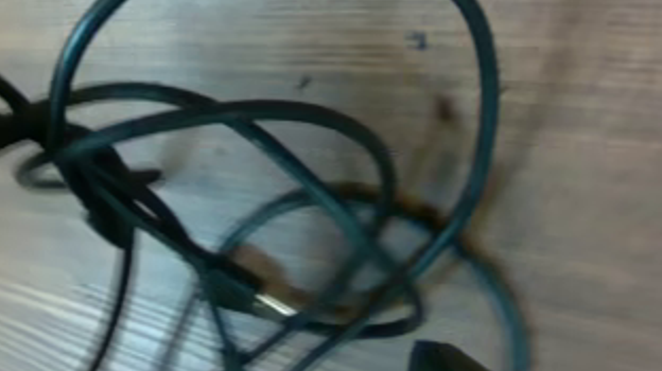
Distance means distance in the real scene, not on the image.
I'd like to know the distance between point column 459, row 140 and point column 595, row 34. Just about 54 mm.
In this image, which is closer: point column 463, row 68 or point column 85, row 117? Point column 463, row 68, it seems.
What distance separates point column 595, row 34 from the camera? Close to 225 mm.
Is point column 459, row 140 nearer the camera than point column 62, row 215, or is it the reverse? Looks like point column 459, row 140.
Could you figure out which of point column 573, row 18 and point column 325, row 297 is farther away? Point column 325, row 297, by depth.
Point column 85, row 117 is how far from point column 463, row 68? Approximately 176 mm.
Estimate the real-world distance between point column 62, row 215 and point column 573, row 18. Around 252 mm, point to point.
